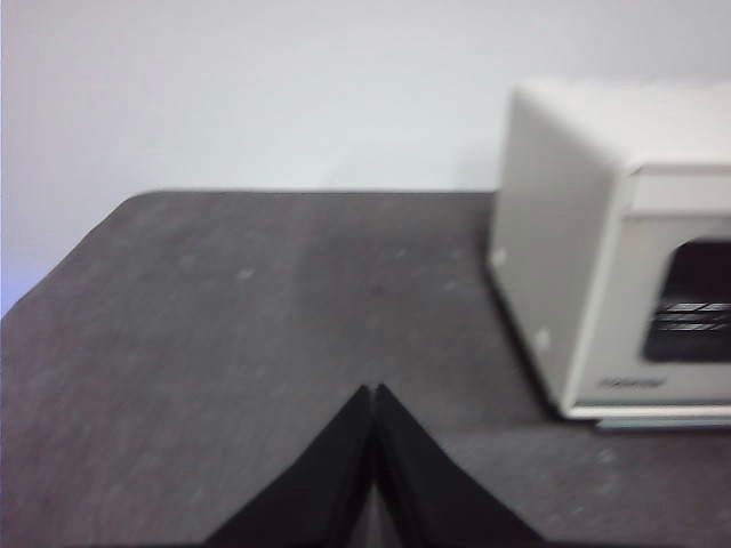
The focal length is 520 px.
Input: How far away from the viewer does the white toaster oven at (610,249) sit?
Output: 28.2 centimeters
